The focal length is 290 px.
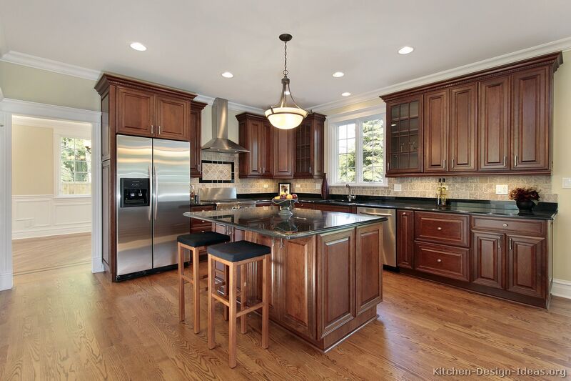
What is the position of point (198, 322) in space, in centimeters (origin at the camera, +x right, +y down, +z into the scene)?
(-71, 107, 231)

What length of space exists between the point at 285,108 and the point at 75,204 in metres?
6.35

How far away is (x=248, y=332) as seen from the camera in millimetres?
2324

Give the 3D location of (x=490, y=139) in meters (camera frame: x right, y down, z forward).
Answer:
(2.39, -0.60, 3.33)

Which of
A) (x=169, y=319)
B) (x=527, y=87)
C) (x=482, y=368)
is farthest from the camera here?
(x=527, y=87)

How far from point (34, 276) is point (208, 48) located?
3.61 metres

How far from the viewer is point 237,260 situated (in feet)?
6.31

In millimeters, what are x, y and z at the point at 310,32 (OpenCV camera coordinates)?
(241, -1542, 2793)

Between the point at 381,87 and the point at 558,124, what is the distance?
7.15ft

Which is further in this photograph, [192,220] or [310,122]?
[310,122]

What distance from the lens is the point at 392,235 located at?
12.6 ft

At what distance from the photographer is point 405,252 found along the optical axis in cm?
374

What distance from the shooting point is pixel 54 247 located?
17.3ft

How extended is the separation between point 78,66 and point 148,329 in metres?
3.30

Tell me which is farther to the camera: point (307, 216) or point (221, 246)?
point (307, 216)

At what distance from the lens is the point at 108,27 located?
2.70 metres

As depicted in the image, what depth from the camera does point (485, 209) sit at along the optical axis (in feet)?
10.8

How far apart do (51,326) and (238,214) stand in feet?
5.93

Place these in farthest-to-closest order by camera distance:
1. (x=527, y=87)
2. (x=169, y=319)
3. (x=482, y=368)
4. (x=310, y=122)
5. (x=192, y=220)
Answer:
(x=310, y=122)
(x=192, y=220)
(x=527, y=87)
(x=169, y=319)
(x=482, y=368)

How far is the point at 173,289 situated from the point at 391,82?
160 inches

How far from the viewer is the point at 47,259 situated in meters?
4.51

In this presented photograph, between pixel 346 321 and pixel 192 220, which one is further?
pixel 192 220

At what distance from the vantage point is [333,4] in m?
2.36
